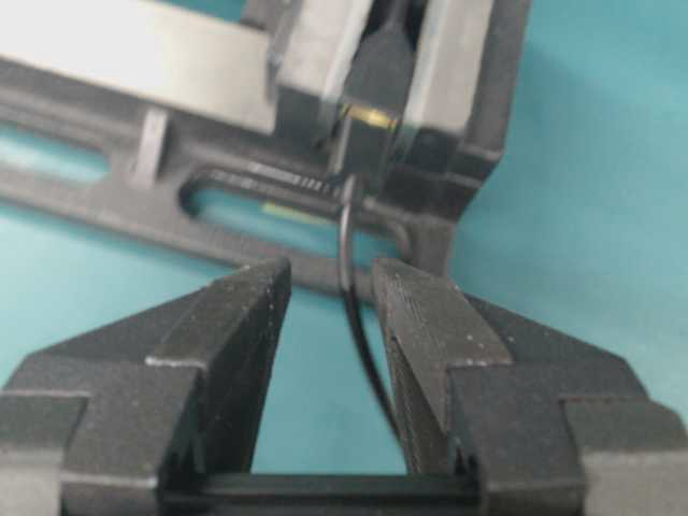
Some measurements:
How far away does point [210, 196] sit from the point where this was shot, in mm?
230 millimetres or so.

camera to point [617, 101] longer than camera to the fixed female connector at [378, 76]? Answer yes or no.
yes

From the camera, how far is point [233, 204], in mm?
Approximately 230 millimetres.

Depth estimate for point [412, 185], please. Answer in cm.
Approximately 21.6 centimetres.

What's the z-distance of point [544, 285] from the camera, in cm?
Approximately 23.7 centimetres.

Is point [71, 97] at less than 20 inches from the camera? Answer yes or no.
yes

